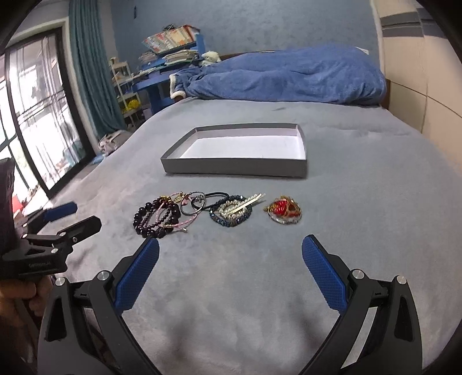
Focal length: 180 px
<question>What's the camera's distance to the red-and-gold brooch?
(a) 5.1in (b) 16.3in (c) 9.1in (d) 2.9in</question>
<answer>(c) 9.1in</answer>
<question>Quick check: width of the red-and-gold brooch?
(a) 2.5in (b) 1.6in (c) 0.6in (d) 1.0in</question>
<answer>(b) 1.6in</answer>
